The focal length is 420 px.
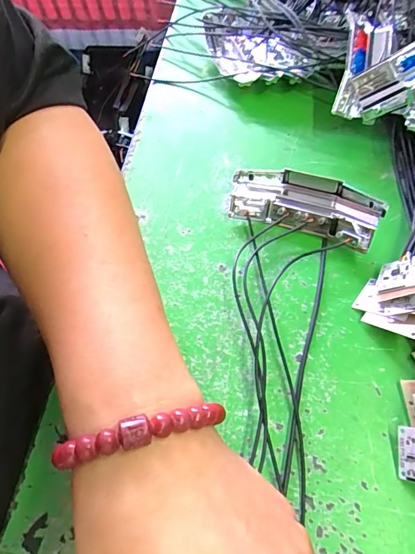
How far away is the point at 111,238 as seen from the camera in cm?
19.0

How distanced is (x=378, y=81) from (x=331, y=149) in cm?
5.6

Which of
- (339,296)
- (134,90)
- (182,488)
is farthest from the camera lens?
(134,90)

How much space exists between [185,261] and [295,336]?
89 millimetres

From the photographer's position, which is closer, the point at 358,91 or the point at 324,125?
the point at 358,91

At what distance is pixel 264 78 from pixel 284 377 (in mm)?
253

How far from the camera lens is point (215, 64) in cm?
38.2

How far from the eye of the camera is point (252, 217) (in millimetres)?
292

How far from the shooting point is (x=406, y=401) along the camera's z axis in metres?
0.226

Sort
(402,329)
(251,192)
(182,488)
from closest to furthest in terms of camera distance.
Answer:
(182,488) → (402,329) → (251,192)

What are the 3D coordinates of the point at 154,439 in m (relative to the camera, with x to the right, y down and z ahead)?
(-0.018, 0.055, 0.142)

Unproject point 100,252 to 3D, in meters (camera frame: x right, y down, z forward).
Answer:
(-0.047, -0.011, 0.183)

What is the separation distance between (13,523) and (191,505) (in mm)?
127

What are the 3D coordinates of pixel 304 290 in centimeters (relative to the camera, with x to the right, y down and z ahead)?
(6.2, 0.9, 26.6)

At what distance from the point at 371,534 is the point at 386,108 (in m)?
0.263

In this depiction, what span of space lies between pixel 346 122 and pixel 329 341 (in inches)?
7.34

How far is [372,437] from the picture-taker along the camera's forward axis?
8.63 inches

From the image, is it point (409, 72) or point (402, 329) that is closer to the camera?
point (402, 329)

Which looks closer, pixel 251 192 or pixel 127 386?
pixel 127 386

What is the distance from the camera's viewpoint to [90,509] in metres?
0.134

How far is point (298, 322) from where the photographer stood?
10.02 inches

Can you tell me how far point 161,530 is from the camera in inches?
5.09

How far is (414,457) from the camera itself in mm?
203
